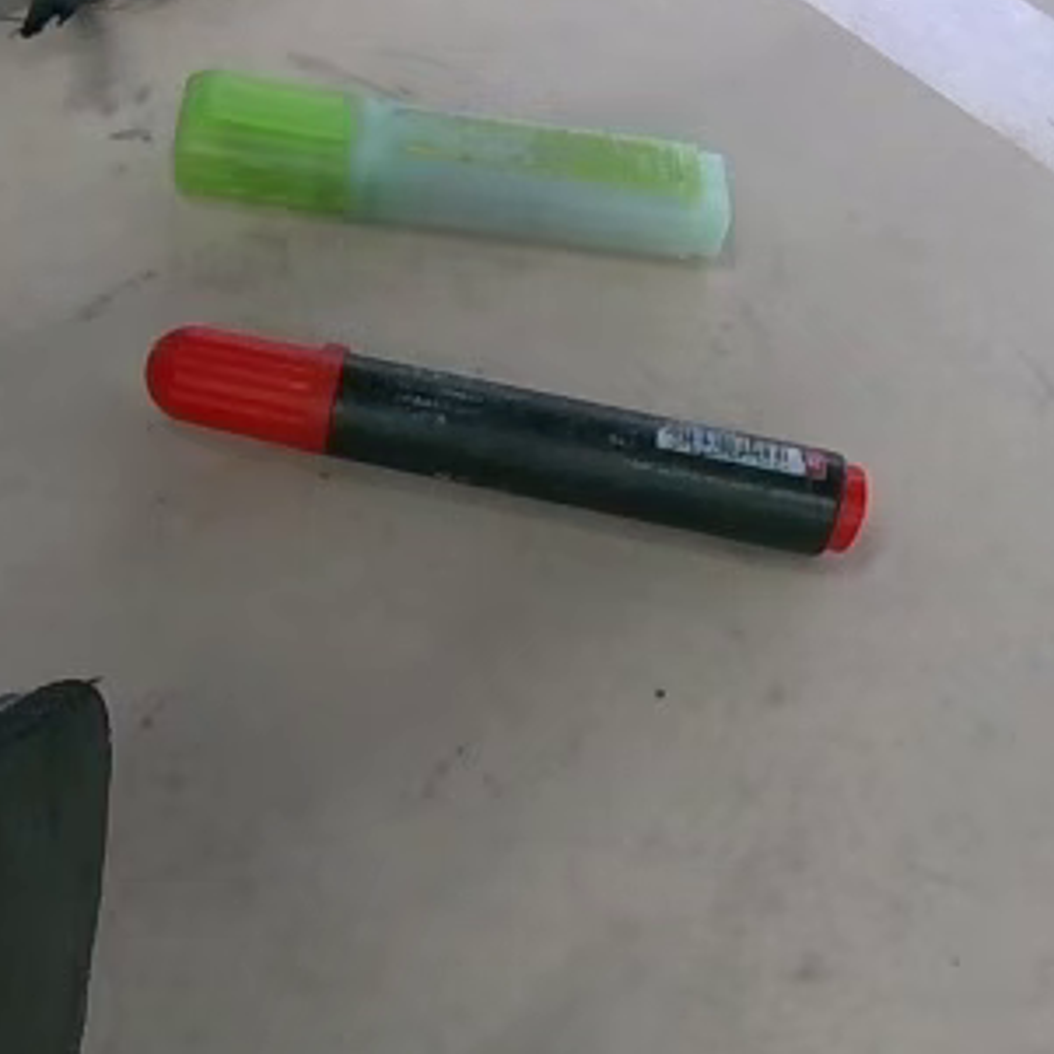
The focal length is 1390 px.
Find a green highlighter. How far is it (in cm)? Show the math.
Location: (257, 138)
Opposite edges: (181, 128), (725, 206)
Span in pixels = sqrt((725 - 181)^2 + (206 - 128)^2) = 550 px
Physical span ≈ 9.7 cm
Depth = focal length * physical span / span in pixels = 1390 * 9.7 / 550 = 24.5 cm
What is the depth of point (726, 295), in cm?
24.5
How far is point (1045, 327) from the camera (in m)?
0.255
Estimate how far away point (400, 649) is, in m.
0.196
